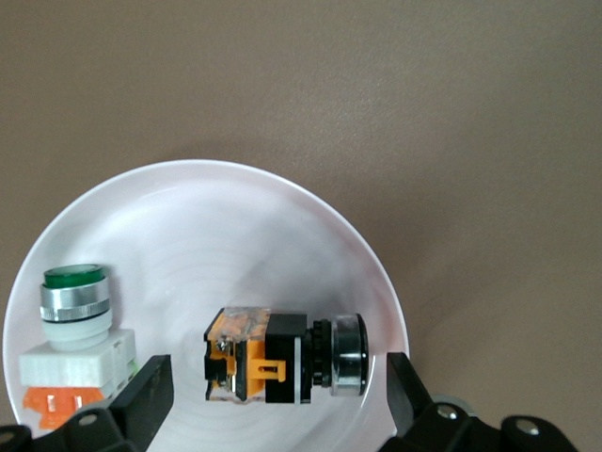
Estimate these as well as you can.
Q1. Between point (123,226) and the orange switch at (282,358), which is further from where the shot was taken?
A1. Point (123,226)

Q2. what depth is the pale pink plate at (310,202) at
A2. 16.5 cm

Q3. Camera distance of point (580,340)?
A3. 17.9 cm

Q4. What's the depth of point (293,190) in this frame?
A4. 16.4 cm

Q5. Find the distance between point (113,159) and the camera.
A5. 17.6 cm

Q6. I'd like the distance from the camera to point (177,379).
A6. 18.5 cm

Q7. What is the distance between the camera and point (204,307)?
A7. 18.1 cm

